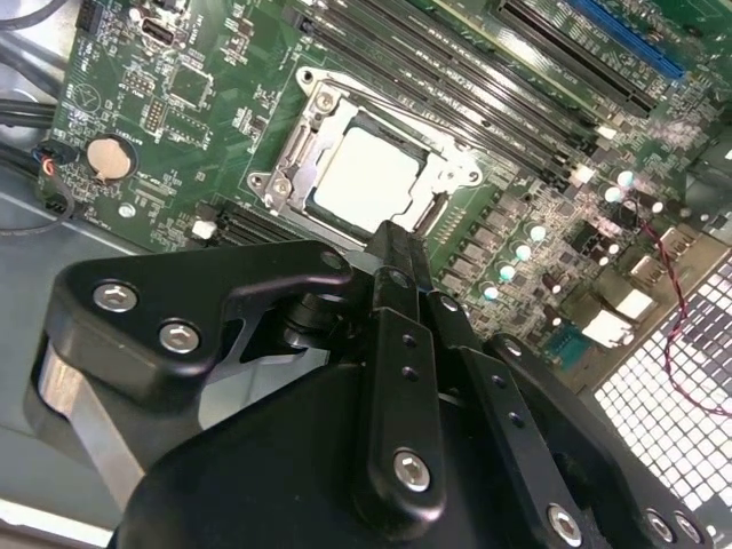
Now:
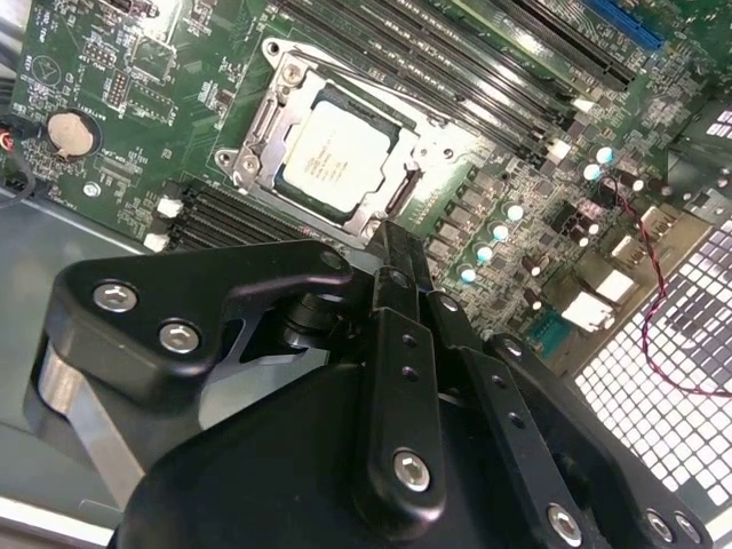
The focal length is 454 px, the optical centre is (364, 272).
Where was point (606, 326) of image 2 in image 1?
[625, 342]
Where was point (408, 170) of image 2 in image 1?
[435, 193]
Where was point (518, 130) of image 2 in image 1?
[542, 155]
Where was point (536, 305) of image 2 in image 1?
[556, 322]
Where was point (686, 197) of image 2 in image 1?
[704, 218]
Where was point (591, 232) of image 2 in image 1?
[611, 252]
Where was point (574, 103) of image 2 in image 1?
[598, 130]
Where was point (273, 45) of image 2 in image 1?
[307, 73]
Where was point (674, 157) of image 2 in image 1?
[691, 178]
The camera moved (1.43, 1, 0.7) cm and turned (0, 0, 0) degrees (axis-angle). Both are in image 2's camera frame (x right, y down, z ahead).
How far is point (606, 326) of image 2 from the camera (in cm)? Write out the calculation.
In image 1: (625, 342)
Lens distortion: small
Corrected for the turn = (625, 342) rotated by (0, 0, 0) degrees = (625, 342)
Shift in x = 625 − 606 = 19 px
Pixels from centre = 625 − 364 = 261 px
Depth = (focal length × move right − pixels from centre × move ahead) ÷ shift = (454 × 1.43 − 261 × 0.7) ÷ 19 = (649.22 − 182.7) ÷ 19 = 466.52 ÷ 19 = 24.6 cm
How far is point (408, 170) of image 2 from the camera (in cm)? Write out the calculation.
In image 1: (435, 193)
Lens distortion: small
Corrected for the turn = (435, 193) rotated by (0, 0, 0) degrees = (435, 193)
Shift in x = 435 − 408 = 27 px
Pixels from centre = 435 − 364 = 71 px
Depth = (focal length × move right − pixels from centre × move ahead) ÷ shift = (454 × 1.43 − 71 × 0.7) ÷ 27 = (649.22 − 49.7) ÷ 27 = 599.52 ÷ 27 = 22.2 cm
